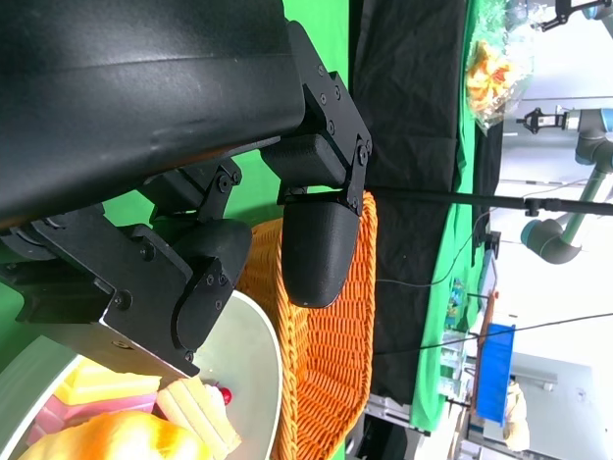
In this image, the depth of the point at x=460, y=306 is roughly 1094 millimetres.
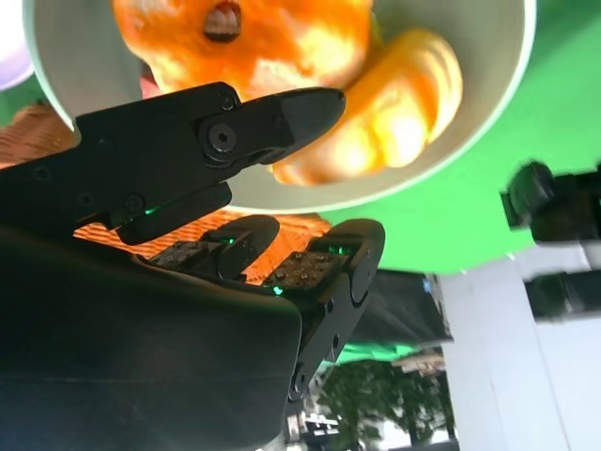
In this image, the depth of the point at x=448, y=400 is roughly 4074 millimetres.
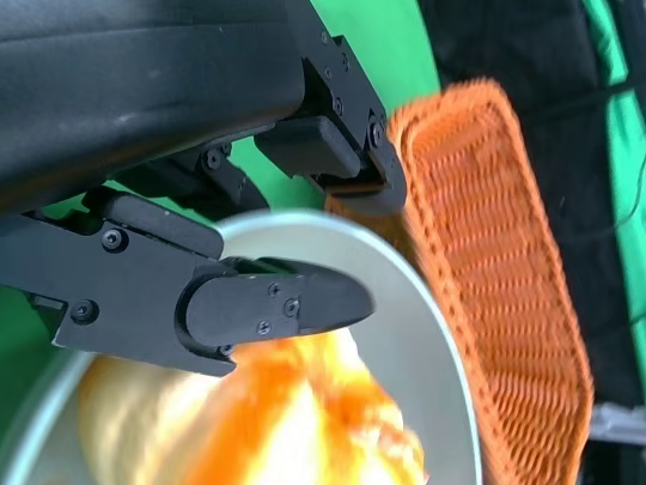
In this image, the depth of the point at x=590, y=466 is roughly 1649 millimetres.
